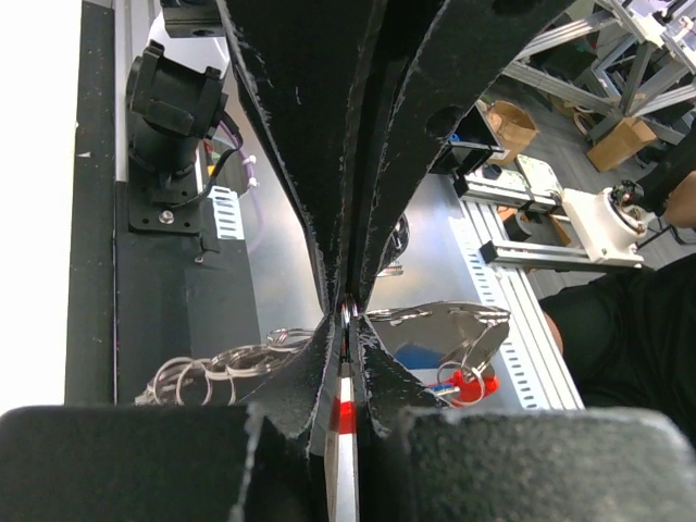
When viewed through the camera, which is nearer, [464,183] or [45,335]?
[45,335]

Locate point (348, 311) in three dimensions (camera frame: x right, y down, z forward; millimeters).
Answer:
(0, 15, 140)

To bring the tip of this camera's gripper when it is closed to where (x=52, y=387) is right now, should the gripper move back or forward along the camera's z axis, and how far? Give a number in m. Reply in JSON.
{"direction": "forward", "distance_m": 0.209}

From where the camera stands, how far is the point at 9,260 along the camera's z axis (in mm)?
389

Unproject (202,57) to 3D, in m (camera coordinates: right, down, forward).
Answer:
(-0.134, -0.188, 0.436)

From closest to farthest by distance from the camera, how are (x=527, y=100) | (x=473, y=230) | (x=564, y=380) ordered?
(x=564, y=380)
(x=473, y=230)
(x=527, y=100)

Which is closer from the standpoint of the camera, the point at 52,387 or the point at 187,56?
the point at 52,387

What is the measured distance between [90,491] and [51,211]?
475 mm

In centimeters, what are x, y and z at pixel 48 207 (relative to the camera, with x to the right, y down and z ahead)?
(-27.2, -4.9, 42.9)

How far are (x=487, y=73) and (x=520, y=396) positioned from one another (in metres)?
0.596

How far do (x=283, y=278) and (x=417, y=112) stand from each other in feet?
1.431

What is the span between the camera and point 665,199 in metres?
0.799

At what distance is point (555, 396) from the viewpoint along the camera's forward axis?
64.1cm

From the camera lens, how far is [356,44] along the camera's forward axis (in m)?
0.074

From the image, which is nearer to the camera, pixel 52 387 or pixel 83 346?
pixel 52 387

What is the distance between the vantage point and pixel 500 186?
805 millimetres

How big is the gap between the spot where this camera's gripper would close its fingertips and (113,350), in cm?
31.9

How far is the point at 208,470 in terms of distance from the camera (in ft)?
0.102

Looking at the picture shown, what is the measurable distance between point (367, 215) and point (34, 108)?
0.500 meters

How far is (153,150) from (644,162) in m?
4.291

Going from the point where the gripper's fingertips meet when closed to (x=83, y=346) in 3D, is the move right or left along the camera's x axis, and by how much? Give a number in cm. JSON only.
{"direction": "left", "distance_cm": 21.6}

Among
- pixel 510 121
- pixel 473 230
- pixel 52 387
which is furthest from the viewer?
pixel 510 121

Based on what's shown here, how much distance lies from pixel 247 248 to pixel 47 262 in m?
0.186

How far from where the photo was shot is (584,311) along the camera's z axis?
2.792ft

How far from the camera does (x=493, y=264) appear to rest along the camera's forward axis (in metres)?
0.722

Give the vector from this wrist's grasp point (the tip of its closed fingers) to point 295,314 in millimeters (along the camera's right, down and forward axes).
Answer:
(-56, 37, 352)

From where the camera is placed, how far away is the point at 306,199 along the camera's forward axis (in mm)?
109
